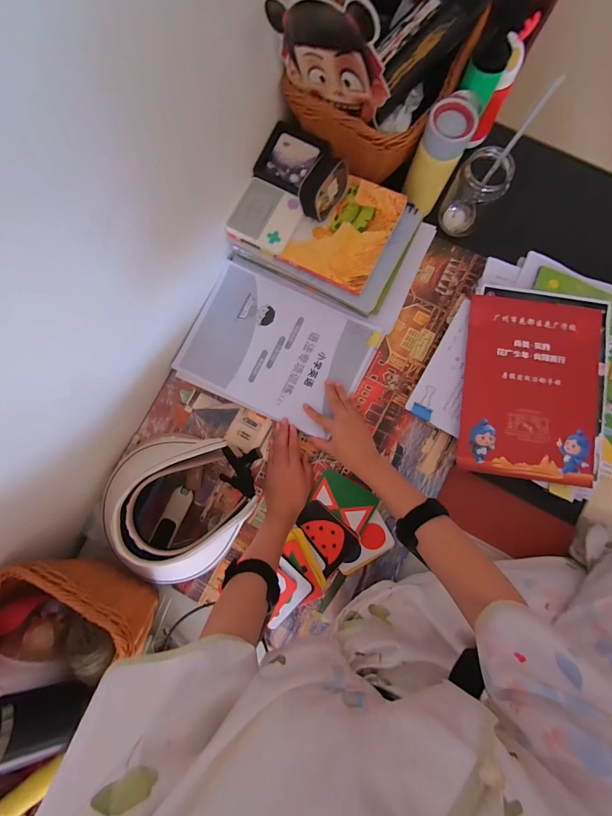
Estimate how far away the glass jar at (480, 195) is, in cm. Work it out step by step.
Edge pixels: (510, 153), (440, 230)
True span ≈ 16.7 cm
Span in pixels = sqrt((510 - 440)^2 + (230 - 153)^2) = 104 px
Focal length ≈ 320 px
Distance from the camera = focal length * true span / span in pixels = 320 * 16.7 / 104 = 51.4 cm
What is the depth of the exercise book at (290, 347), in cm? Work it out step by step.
Edge pixels: (200, 311), (356, 388)
True span ≈ 29.3 cm
Span in pixels = sqrt((356 - 200)^2 + (388 - 311)^2) = 174 px
Distance from the camera = focal length * true span / span in pixels = 320 * 29.3 / 174 = 53.9 cm
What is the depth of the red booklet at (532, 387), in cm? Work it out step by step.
Edge pixels: (539, 294), (523, 479)
True span ≈ 29.5 cm
Span in pixels = sqrt((539 - 523)^2 + (479 - 294)^2) = 186 px
Distance from the camera = focal length * true span / span in pixels = 320 * 29.5 / 186 = 50.8 cm
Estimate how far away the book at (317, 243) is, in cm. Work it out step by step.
Edge pixels: (246, 189), (384, 247)
True span ≈ 23.7 cm
Span in pixels = sqrt((384 - 246)^2 + (247 - 189)^2) = 150 px
Distance from the camera = focal length * true span / span in pixels = 320 * 23.7 / 150 = 50.6 cm
